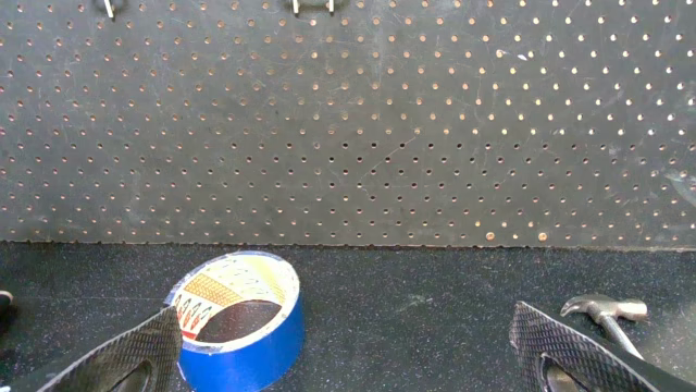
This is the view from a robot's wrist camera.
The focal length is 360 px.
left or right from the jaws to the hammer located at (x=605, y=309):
Right
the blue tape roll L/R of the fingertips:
Left
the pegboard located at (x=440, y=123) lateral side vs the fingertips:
Right
